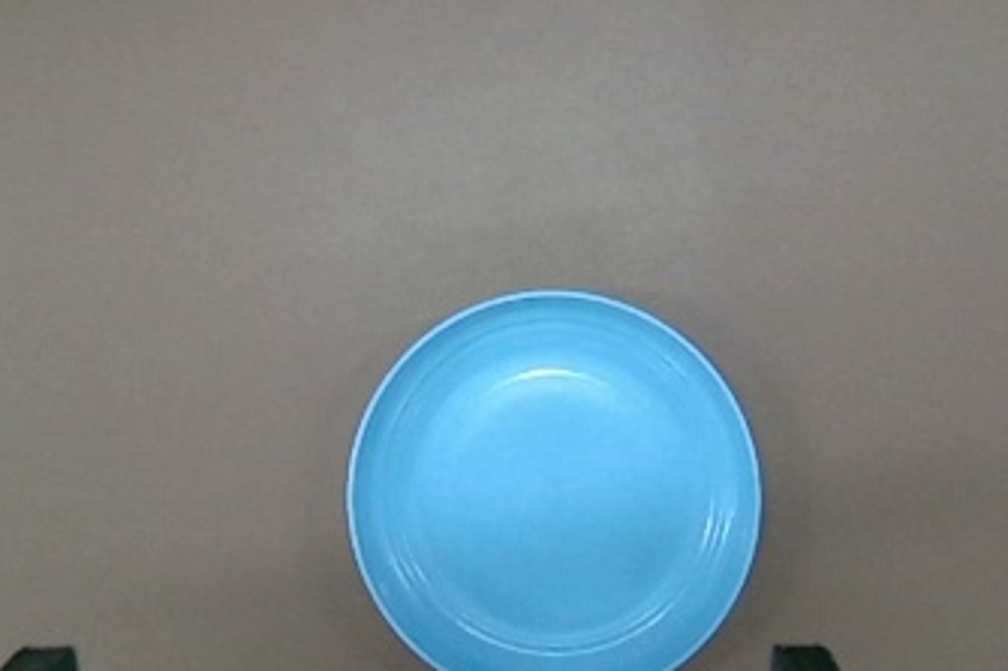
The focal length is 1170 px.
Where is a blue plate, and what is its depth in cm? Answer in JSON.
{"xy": [558, 473], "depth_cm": 57.6}
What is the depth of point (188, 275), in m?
0.599
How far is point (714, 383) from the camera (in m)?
0.555
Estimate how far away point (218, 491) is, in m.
0.591
